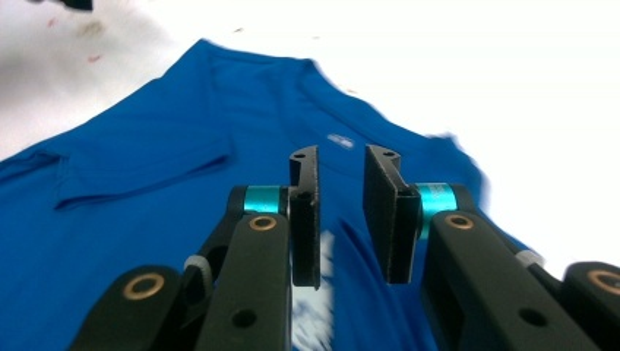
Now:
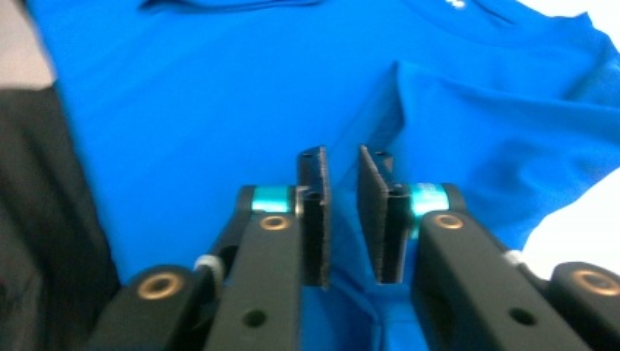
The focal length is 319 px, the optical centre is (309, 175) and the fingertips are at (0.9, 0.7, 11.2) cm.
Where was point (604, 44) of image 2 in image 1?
[467, 167]
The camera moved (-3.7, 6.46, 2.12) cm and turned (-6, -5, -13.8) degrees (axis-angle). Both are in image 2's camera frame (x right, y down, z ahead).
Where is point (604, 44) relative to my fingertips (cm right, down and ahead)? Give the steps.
In image 1: (467, 167)
Lens distortion: small
With the camera's turn undone = (467, 167) rotated by (6, 5, 13.8) degrees = (505, 176)
Disparity in y = 176 - 44 = 132 px
Pixels from centre = 176 - 175 = 1 px
Depth = (focal length * move down - pixels from centre * move ahead) / disparity = (319 * 6.46 - 1 * 2.12) / 132 = (2060.74 - 2.12) / 132 = 2058.62 / 132 = 15.6 cm
Right of the camera = (x - centre x) * depth / focal length = (604 - 309) * 15.6 / 319 = 14.4 cm
Down from the camera = (y - centre y) * depth / focal length = (44 - 175) * 15.6 / 319 = -6.4 cm
From the fingertips = (right, down, depth) - fingertips = (14.4, -6.4, 15.6) - (0.9, 0.7, 11.2) = (13.5, -7.1, 4.4) cm
Between the fingers? no
